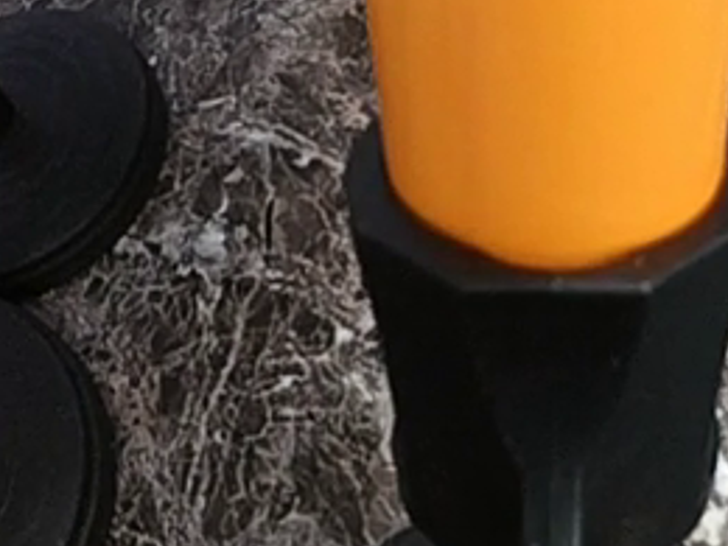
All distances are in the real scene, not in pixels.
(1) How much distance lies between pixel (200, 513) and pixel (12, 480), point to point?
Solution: 0.053 m
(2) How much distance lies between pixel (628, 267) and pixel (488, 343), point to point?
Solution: 0.013 m
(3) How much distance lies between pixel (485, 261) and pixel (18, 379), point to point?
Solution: 0.215 m
